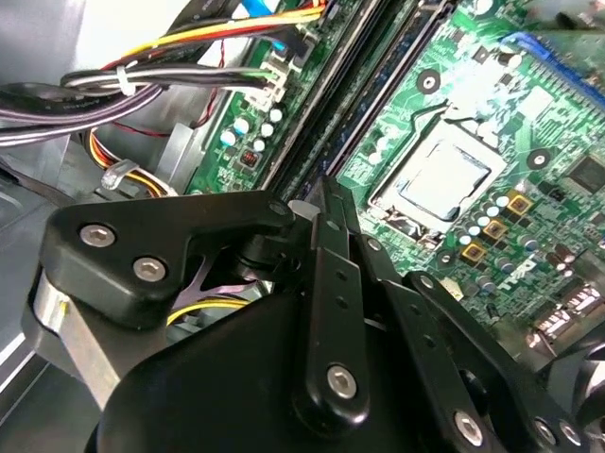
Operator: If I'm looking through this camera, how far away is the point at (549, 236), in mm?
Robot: ~221 millimeters
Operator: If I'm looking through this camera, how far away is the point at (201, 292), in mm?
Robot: ~104 millimeters
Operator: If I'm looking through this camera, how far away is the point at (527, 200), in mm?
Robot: ~202 millimeters
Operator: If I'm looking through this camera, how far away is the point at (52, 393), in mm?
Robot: ~196 millimeters
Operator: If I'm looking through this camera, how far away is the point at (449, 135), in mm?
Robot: ~191 millimeters
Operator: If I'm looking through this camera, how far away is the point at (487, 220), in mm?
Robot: ~209 millimeters
